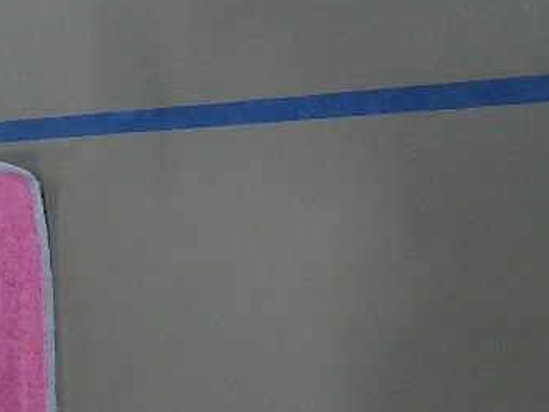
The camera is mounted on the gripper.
Judging by eye, the point at x=346, y=311 is 30cm from the camera.
The vector from the point at x=24, y=127 to the point at x=483, y=94 has a length of 21cm.
The camera is separated from the point at x=483, y=94 by 28cm.
